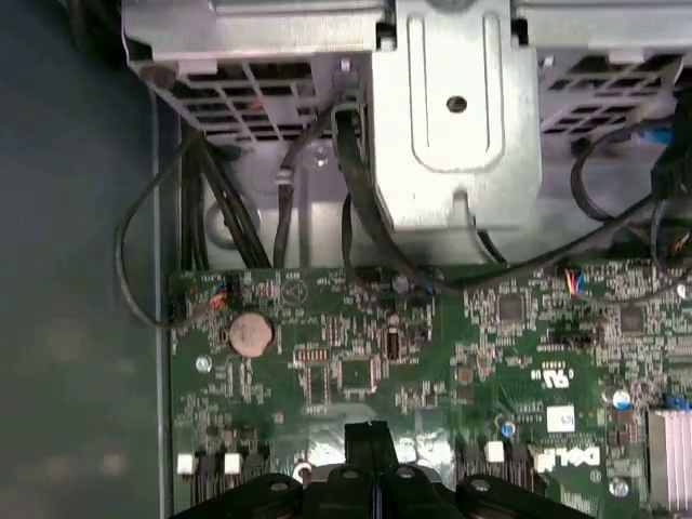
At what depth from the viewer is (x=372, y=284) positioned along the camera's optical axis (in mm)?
203

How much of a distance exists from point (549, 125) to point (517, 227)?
99 millimetres

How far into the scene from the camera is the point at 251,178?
222 mm

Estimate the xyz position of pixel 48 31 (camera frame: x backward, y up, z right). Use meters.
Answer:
(-0.130, 0.071, -0.091)

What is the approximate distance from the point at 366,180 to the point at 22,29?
10.6cm

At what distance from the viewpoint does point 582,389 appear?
0.20m

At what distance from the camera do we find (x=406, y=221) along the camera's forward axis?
12.3 cm

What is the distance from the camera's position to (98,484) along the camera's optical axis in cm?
14.8

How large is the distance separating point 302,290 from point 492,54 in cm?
12.6

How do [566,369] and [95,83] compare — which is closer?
[95,83]

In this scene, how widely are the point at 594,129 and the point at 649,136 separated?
0.079ft

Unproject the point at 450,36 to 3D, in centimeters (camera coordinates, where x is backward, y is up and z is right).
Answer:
(-12.3, 6.6, 3.1)

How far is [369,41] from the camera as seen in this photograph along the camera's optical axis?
12.6 centimetres

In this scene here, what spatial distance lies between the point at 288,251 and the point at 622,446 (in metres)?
0.19

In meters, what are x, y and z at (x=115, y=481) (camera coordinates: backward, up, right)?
(-0.159, -0.082, -0.086)

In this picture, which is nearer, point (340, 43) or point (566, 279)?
point (340, 43)

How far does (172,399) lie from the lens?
0.20 meters

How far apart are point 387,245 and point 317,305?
0.242ft

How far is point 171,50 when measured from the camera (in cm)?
12.5

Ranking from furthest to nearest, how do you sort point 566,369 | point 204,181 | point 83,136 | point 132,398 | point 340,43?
1. point 204,181
2. point 566,369
3. point 132,398
4. point 83,136
5. point 340,43

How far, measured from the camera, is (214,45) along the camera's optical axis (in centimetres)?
12.5

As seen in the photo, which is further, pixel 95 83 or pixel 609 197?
pixel 609 197

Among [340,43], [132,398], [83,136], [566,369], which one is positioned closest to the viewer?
[340,43]
